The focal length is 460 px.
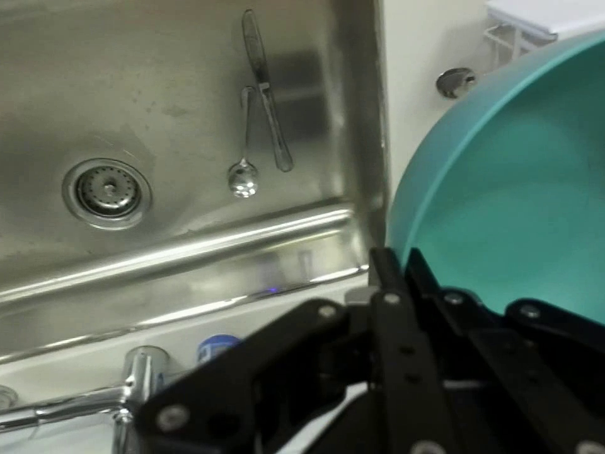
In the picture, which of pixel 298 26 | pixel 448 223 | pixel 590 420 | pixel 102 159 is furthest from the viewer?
pixel 102 159

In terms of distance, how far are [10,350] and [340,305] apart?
767 mm

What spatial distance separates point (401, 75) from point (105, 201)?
1.435 feet

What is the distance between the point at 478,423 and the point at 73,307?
74.3 cm

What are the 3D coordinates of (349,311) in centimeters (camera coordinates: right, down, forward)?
(1.3, 2.3, 12.8)

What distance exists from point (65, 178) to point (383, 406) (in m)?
0.638

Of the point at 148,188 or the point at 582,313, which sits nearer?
the point at 582,313

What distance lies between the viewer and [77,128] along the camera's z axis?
0.578 meters

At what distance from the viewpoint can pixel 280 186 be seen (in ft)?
2.244

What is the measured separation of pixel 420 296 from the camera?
0.445ft

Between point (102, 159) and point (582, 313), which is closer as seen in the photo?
point (582, 313)

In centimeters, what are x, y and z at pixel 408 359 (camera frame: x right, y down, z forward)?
(2.2, 2.7, 9.4)

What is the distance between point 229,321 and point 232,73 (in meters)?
0.335

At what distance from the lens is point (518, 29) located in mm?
397

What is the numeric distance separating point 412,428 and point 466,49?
1.508 feet

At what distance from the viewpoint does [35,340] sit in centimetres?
71.5

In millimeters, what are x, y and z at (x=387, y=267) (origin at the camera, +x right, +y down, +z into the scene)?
(28, 13, 149)

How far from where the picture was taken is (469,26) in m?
0.442

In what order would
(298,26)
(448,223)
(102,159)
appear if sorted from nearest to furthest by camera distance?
(448,223)
(298,26)
(102,159)

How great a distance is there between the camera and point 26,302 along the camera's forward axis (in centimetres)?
72.0

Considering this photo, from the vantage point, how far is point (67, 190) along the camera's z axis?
63.0cm

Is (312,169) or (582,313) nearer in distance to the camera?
(582,313)

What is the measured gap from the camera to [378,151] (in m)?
0.556
